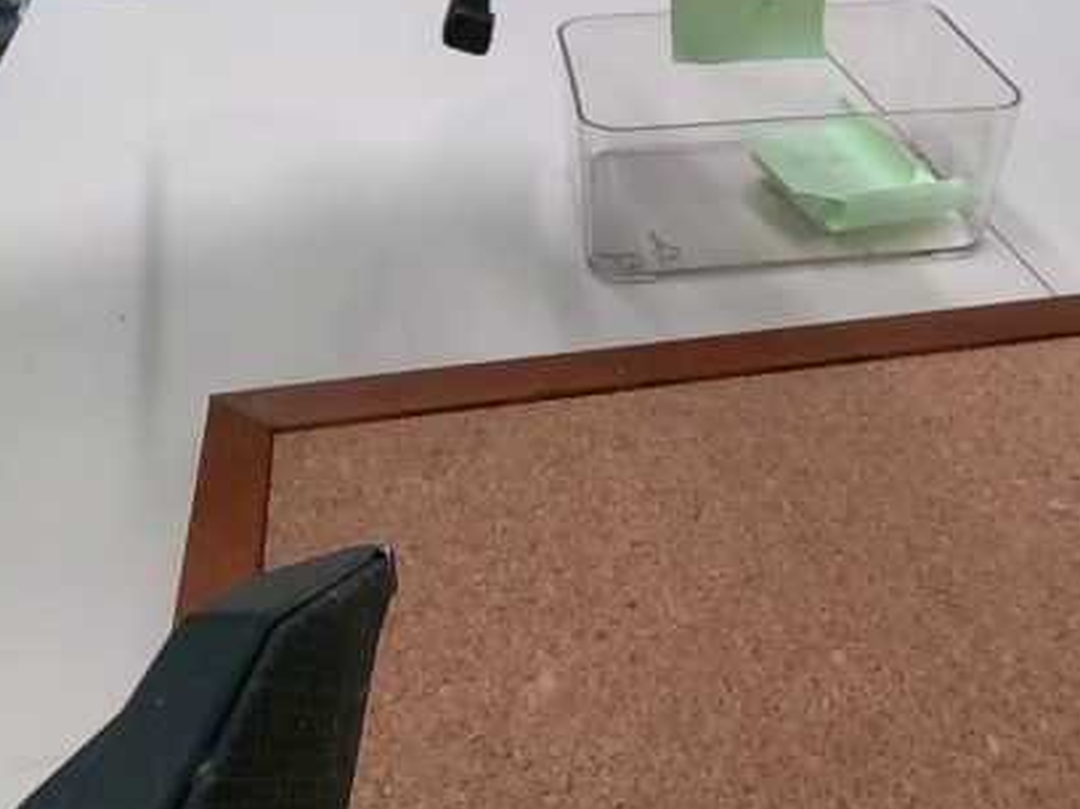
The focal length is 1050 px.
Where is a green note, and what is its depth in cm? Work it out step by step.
Pixel: (847, 173)
Opposite edges: (853, 120), (865, 226)
Apparent span = sqrt((865 - 853)^2 + (226 - 120)^2) = 107 px
Real span: about 3.8 cm
Distance from the camera = focal length * real span / apparent span = 1050 * 3.8 / 107 = 37.3 cm
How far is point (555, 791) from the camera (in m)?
0.207
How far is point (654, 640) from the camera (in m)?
0.235
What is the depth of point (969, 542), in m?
0.258
